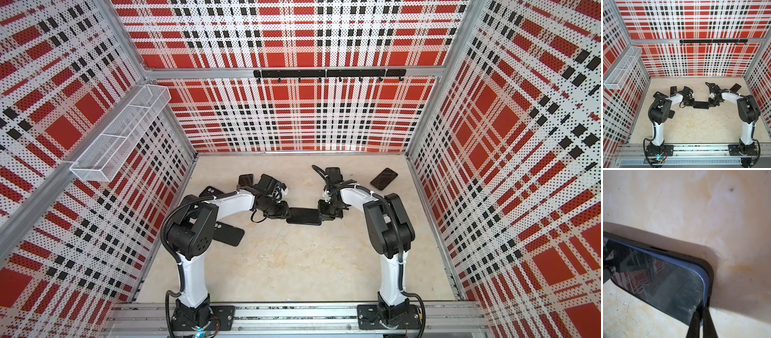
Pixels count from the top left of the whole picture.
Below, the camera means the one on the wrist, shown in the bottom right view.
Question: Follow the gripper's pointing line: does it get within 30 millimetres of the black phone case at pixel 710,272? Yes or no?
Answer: No.

